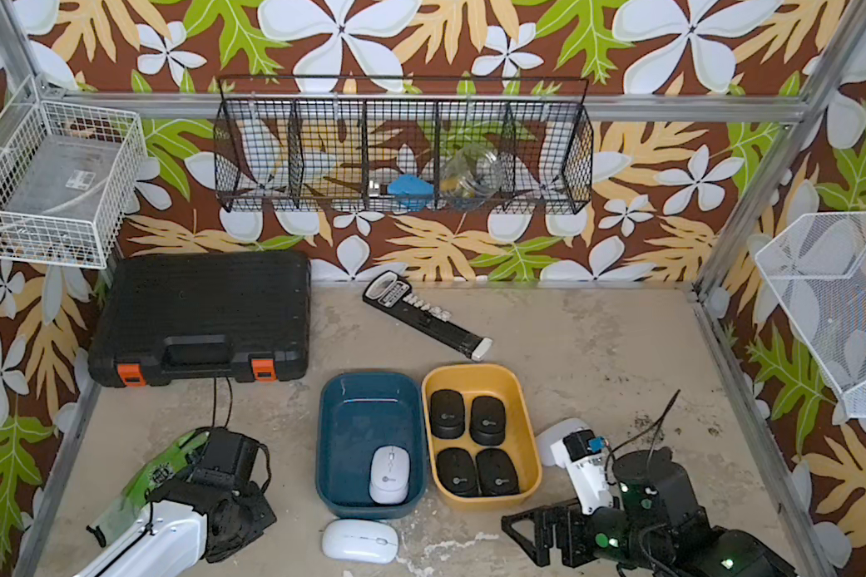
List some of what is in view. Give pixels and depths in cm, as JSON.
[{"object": "black mouse", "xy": [496, 476], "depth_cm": 92.7}, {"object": "black mouse", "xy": [447, 408], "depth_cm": 102.2}, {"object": "teal plastic storage box", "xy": [359, 413], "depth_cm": 102.0}, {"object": "black mouse in yellow box", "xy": [455, 466], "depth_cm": 95.2}, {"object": "black mouse", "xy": [488, 413], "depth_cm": 101.5}, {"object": "yellow plastic storage box", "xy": [505, 382], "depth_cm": 101.1}]
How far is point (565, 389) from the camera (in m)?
1.075
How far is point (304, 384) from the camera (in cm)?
107.8
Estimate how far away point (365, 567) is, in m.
0.878
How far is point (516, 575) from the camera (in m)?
0.870
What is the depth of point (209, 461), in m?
0.708
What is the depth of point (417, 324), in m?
1.154
